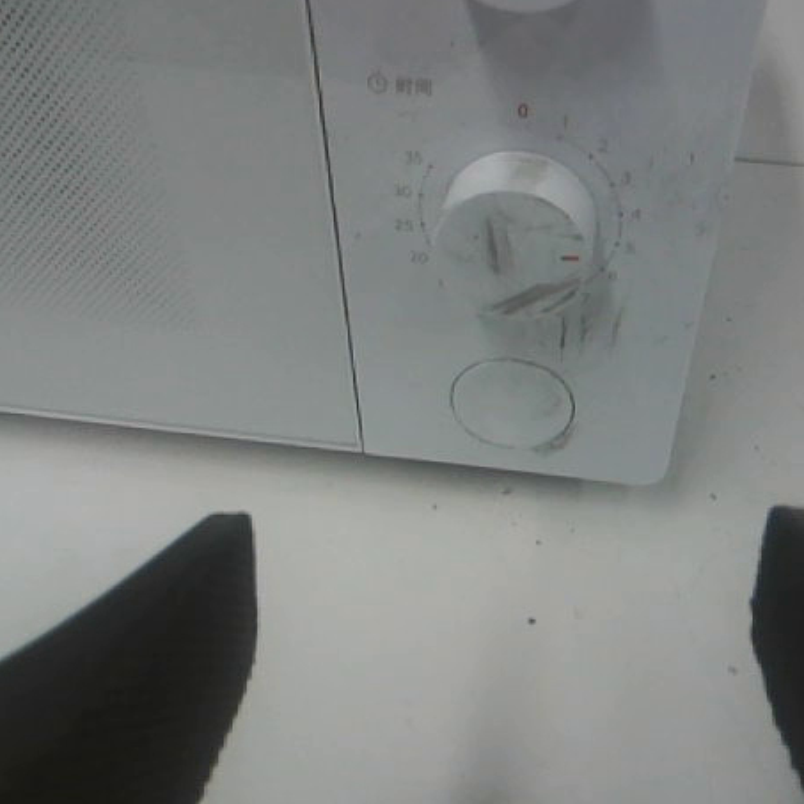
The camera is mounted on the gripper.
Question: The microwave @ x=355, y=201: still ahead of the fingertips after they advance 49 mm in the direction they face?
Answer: Yes

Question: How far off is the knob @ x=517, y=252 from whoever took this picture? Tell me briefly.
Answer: I'd say 198 mm.

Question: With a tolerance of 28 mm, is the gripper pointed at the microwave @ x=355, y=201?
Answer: No

